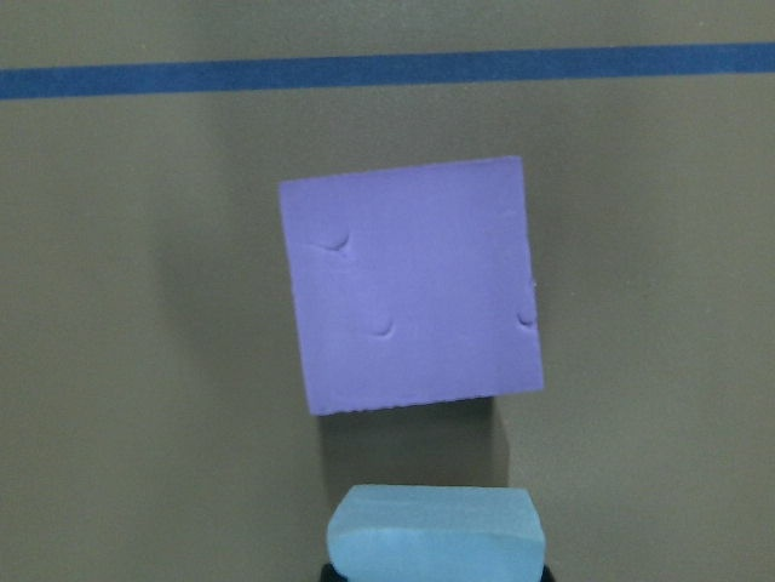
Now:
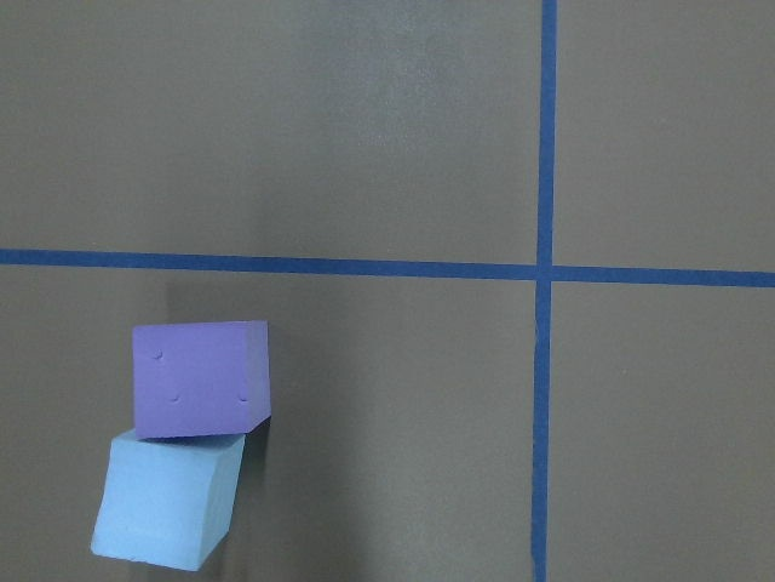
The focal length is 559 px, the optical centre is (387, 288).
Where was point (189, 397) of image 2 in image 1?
[415, 324]
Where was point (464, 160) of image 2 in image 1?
out of view
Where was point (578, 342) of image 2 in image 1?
out of view
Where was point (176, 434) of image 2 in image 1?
[395, 403]
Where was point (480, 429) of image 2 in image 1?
out of view
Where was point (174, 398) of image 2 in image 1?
[384, 329]
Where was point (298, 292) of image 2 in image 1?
[536, 117]
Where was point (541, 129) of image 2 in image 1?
out of view
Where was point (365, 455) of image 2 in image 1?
[662, 399]
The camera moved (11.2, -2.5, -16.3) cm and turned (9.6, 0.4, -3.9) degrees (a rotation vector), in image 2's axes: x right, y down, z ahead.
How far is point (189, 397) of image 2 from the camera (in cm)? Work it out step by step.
Same point in image 1: (415, 324)
Lens distortion: small
Without the rotation = (415, 324) rotated by (-9.6, -0.4, 3.9) degrees = (406, 422)
Disparity in x = 406 - 189 = 217 px
Pixels from centre = 406 - 387 = 19 px
Depth = (focal length * move right - pixels from centre * move ahead) / disparity = (559 * 11.2 - 19 * (-16.3)) / 217 = (6260.8 - (-309.7)) / 217 = 6570.5 / 217 = 30.3 cm
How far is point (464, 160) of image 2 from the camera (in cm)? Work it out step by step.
Same point in image 1: out of view, so can't triangulate
Depth by eye ~ 37.0 cm
